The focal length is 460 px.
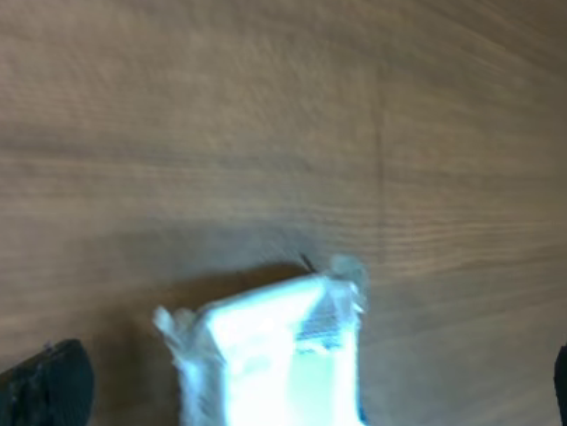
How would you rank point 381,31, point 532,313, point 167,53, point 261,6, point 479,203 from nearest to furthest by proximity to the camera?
1. point 167,53
2. point 261,6
3. point 381,31
4. point 479,203
5. point 532,313

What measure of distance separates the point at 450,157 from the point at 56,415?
211 mm

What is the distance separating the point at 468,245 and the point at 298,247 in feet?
0.374

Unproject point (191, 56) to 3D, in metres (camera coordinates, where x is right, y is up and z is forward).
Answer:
(-0.031, 0.053, 0.158)

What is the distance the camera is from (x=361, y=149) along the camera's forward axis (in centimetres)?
20.0

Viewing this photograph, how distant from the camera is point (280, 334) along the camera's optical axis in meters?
0.141

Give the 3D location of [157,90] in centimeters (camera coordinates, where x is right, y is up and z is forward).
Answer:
(-4.0, 4.0, 15.0)

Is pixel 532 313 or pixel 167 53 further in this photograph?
pixel 532 313

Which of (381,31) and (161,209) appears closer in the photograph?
(161,209)

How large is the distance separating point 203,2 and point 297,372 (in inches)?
5.12

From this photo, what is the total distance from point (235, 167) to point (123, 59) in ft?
0.161

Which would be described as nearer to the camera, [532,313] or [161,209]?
[161,209]

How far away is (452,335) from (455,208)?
66 mm

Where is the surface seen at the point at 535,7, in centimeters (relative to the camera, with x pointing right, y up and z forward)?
(18.9, 15.4, 32.0)

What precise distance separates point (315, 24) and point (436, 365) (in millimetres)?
167

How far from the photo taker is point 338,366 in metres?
0.152

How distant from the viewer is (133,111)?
14.5 centimetres

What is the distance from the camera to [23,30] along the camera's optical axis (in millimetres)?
131

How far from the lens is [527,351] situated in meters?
0.266

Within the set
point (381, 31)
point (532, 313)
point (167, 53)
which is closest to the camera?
point (167, 53)

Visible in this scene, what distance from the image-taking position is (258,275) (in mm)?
165

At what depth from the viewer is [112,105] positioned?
142mm

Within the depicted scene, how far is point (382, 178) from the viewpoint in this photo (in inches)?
8.10
